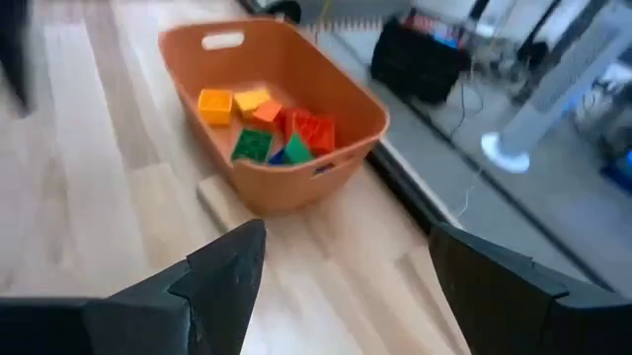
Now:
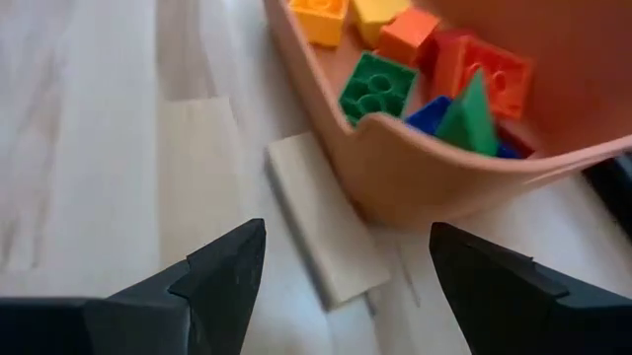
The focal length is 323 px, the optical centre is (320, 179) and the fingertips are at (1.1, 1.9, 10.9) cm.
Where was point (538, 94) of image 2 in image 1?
[341, 135]
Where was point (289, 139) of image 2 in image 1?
[209, 179]
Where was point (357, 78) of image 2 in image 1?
[241, 141]
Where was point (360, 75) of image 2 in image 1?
[243, 140]
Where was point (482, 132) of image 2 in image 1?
[301, 159]
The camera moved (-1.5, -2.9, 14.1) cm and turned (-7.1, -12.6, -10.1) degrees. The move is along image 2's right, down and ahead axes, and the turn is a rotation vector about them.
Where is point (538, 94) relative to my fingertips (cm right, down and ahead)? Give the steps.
Same point in image 1: (341, 135)
Lens distortion: small
With the camera's turn undone = (341, 135) rotated by (7.1, 12.6, 10.1) degrees = (428, 102)
Disparity in x = 428 − 538 = -110 px
Pixels from centre = 428 − 320 = 108 px
Depth = (focal length × move right − pixels from centre × move ahead) / disparity = (323 × (-1.5) − 108 × 14.1) / (-110) = (-484.5 − 1522.8) / (-110) = -2007.3 / (-110) = 18.2 cm
Right of the camera ≈ 12.5 cm
Down from the camera ≈ -4.9 cm
Offset = (right, down, depth) − fingertips = (12.5, -4.9, 18.2) − (1.1, 1.9, 10.9) = (11.4, -6.8, 7.3) cm
Between the fingers? no
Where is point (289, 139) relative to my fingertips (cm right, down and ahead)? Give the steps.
Same point in image 1: (209, 179)
Lens distortion: small, but there's too little parallax to triangulate reliably
Depth by eye ≈ 15.1 cm
Right of the camera = (x − centre x) × depth / focal length = (289 − 320) × 15.1 / 323 = -1.4 cm
Down from the camera = (y − centre y) × depth / focal length = (139 − 179) × 15.1 / 323 = -1.9 cm
Offset = (right, down, depth) − fingertips = (-1.4, -1.9, 15.1) − (1.1, 1.9, 10.9) = (-2.5, -3.8, 4.2) cm
Between the fingers? no
